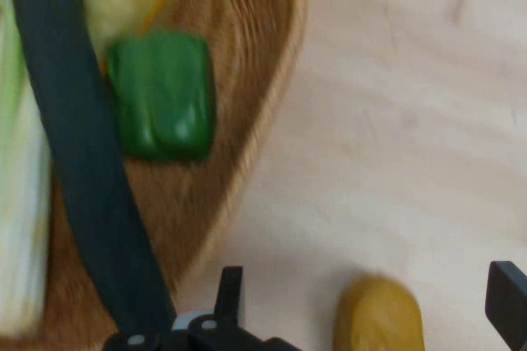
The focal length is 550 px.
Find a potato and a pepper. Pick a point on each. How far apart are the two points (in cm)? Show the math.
Potato: at (379, 322), depth ≈ 36.5 cm
Pepper: at (161, 95), depth ≈ 33.8 cm
Difference across the image ≈ 20.0 cm
Depth difference = 36.5 - 33.8 = 2.7 cm
Total distance = √(difference across the image² + depth difference²) = √(20.0² + 2.7²) = 20.2 cm
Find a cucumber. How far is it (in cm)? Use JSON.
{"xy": [86, 173], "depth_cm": 29.7}
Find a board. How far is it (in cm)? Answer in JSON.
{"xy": [420, 135], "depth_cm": 42.3}
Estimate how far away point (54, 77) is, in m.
0.31
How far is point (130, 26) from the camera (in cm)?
36.3
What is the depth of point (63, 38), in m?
0.31
